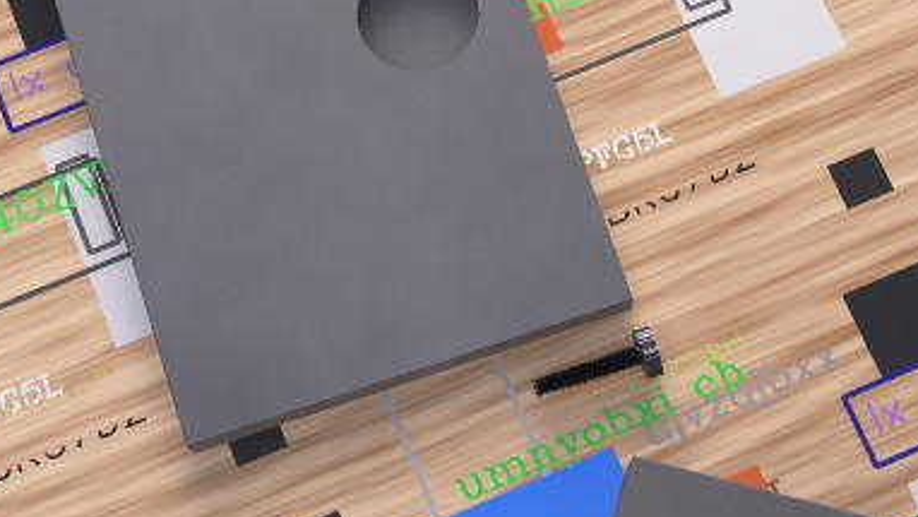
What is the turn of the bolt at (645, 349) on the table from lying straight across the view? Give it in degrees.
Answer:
18 deg
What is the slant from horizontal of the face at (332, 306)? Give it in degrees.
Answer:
0 deg
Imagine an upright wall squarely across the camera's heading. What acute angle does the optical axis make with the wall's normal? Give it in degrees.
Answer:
74 deg
